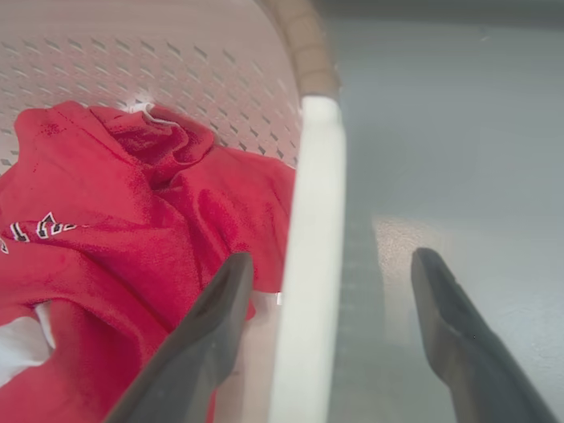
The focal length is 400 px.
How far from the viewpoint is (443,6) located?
21.8 cm

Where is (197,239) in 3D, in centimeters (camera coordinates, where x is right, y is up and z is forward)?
(-4.1, -1.4, 20.0)

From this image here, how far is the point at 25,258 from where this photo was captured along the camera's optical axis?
0.598ft

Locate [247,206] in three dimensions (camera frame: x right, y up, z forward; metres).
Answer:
(-0.017, 0.002, 0.203)

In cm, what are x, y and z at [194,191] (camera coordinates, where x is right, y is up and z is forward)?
(-4.3, 1.0, 20.1)

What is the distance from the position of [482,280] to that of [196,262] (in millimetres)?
141

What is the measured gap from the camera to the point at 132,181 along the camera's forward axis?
18.8 cm

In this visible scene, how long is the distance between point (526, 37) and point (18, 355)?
0.27 metres

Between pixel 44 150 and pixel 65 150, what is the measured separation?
0.45 inches

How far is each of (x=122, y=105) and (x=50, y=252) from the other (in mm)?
83

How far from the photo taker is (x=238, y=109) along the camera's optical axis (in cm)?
19.2

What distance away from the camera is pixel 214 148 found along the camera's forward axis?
21.7 centimetres

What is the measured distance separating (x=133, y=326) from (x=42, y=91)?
13.3 cm

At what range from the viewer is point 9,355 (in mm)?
137

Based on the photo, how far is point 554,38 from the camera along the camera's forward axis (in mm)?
197

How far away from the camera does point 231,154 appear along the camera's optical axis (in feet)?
0.71

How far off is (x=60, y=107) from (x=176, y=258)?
9.6 cm

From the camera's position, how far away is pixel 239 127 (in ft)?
0.68
